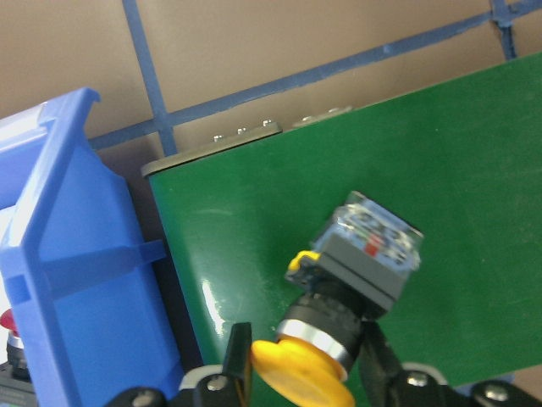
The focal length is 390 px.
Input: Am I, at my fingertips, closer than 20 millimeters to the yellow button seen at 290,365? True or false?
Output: False
